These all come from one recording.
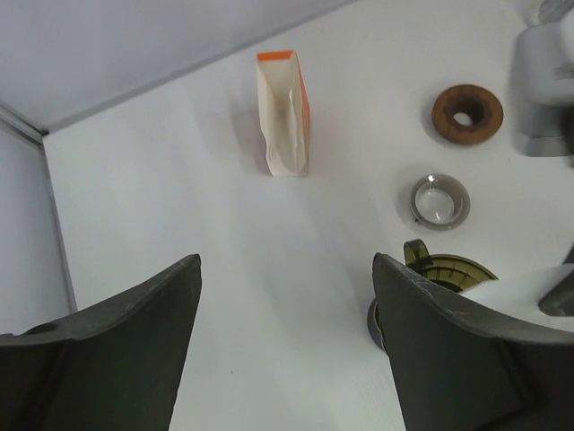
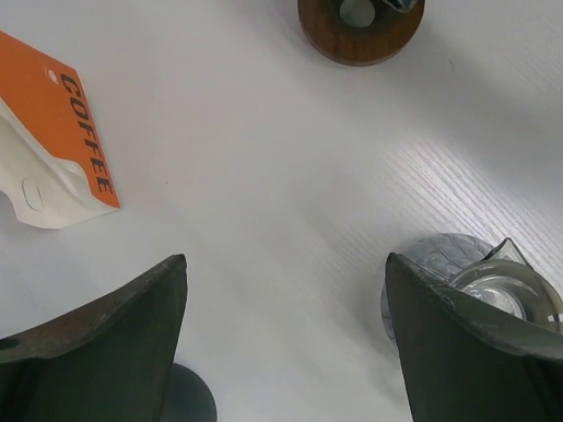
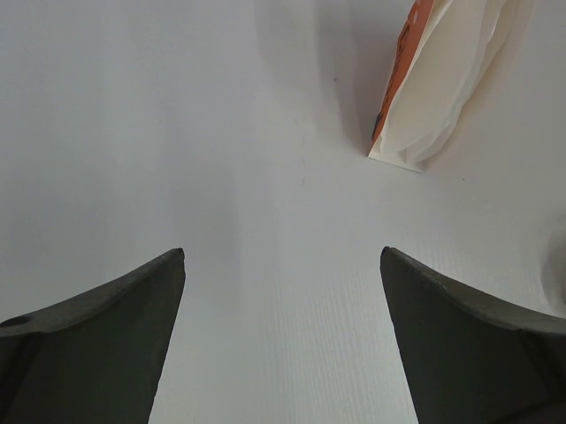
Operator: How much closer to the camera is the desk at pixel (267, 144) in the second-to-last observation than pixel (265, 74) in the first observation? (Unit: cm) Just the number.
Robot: 11.4
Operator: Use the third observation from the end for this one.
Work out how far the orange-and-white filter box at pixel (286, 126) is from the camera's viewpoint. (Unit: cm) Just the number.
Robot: 50.9
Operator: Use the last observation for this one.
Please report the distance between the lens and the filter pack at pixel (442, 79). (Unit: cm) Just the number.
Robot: 24.5
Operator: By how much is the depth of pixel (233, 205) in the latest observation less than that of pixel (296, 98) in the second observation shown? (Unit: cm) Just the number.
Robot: 5.1
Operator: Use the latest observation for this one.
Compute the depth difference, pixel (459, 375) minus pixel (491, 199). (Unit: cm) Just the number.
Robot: -23.0
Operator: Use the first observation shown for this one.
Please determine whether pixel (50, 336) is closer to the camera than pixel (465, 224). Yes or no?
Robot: Yes.
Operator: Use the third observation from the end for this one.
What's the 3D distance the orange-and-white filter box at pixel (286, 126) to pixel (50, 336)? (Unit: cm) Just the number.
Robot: 47.2
